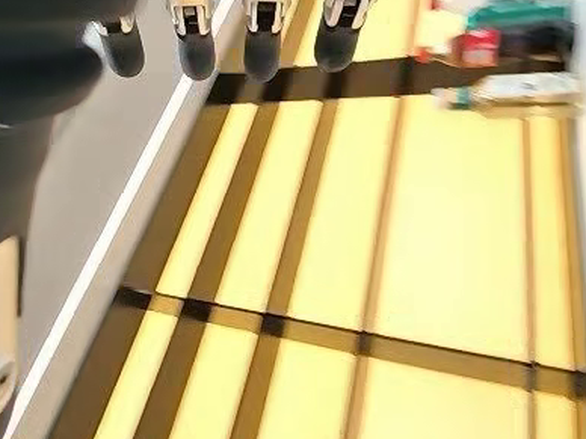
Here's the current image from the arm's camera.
Is the spot at column 293, row 430 less than 69in away from where the picture was taken?
yes

distance camera the spot at column 467, row 233
No need to be exact.
35in

If you stretched a string from the spot at column 172, row 359 straight to the spot at column 538, row 217, how long would it be? No need to be exact.
26in

Tell me how far into the scene the spot at column 280, row 359 sits, measured from the camera. No need to be exact.
33in

Is the spot at column 573, row 402 farther from the camera than the spot at column 236, row 169?
no

How much distance separates the camera from the spot at column 172, row 359? No need to be exact.
34in

Looking at this photo, what's the depth of the spot at column 538, row 217? No need to be exact.
34in

